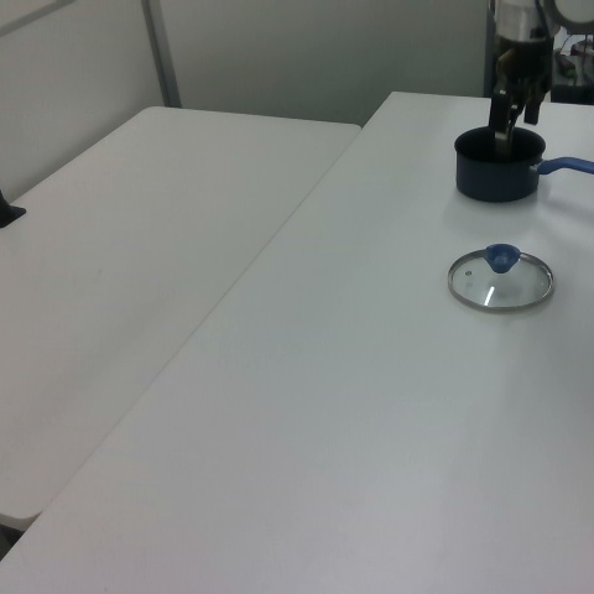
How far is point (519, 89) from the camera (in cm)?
107.0
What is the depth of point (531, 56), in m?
1.03
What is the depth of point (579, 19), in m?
0.88
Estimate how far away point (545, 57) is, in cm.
103.8
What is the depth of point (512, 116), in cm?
108.9
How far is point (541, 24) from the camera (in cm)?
99.4
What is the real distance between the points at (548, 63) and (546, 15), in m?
0.08
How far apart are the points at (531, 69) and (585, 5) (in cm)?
18.5
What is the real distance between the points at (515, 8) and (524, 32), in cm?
3.5
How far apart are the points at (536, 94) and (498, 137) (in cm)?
9.1
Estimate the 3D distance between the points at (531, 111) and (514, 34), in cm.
18.2
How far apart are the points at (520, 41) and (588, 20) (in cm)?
16.0
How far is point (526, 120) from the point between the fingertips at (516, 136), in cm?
4.4
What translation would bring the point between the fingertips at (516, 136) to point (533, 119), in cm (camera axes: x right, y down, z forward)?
3.0, -3.0, 1.5
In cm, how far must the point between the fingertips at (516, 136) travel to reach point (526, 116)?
4.6
